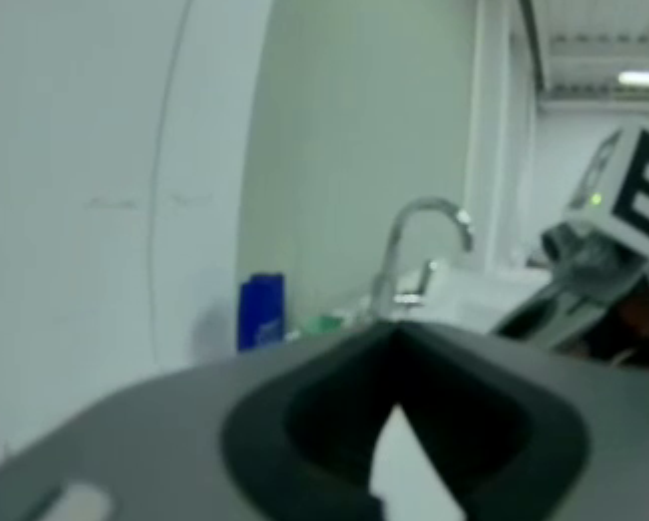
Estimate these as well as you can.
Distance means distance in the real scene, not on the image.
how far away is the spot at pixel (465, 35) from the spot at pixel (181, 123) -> Around 1.7 metres, point to point.
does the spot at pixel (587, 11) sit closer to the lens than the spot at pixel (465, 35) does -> nope
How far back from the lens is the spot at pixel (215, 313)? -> That's 0.4 metres.
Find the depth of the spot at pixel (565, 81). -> Its depth is about 2.9 metres.
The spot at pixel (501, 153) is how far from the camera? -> 1.5 metres, roughly.
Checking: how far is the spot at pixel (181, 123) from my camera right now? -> 0.3 metres or so.
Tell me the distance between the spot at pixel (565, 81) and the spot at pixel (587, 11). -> I'd say 1.8 metres.
